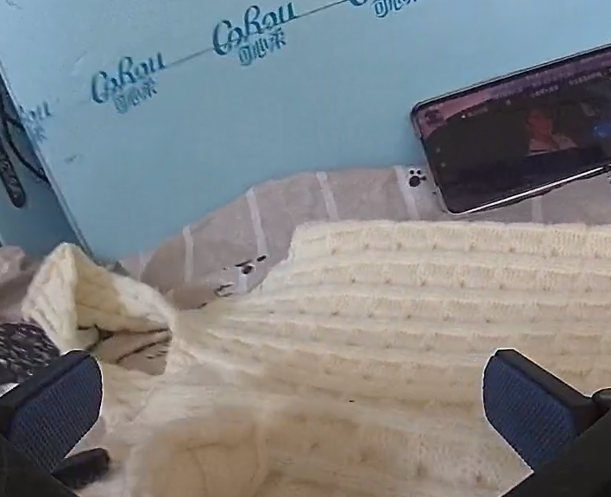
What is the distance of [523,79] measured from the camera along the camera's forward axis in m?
0.379

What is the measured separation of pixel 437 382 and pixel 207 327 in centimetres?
12.9

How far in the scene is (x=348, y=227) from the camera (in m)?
0.322

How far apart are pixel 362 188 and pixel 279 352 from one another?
0.516 ft

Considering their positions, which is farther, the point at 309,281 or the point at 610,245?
the point at 309,281

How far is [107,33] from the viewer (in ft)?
1.261

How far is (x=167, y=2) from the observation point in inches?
14.79

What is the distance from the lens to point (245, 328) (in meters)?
0.300

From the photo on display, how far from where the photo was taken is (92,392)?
4.77 inches

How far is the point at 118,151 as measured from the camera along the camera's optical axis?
41.7 cm

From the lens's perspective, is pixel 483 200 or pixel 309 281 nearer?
pixel 309 281

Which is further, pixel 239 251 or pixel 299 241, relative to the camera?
pixel 239 251

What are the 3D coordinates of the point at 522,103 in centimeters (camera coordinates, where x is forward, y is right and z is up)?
(37.7, 13.5, 8.8)

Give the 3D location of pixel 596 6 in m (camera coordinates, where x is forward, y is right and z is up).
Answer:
(0.363, 0.188, 0.152)

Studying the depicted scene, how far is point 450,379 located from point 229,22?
0.262m

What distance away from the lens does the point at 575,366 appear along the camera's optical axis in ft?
0.663

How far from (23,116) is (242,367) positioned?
0.857ft
